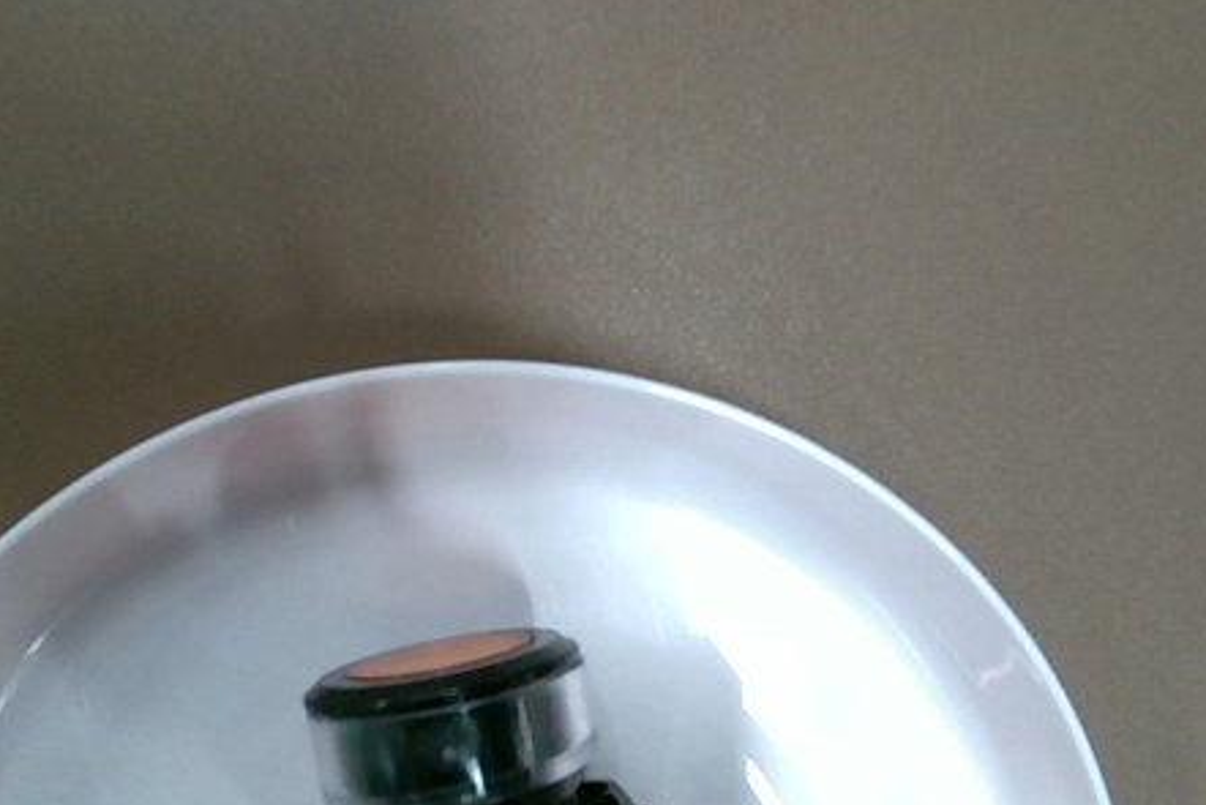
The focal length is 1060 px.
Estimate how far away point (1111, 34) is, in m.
0.154
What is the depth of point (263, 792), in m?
0.144
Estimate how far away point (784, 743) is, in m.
0.150
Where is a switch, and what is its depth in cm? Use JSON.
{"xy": [448, 732], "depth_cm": 12.2}
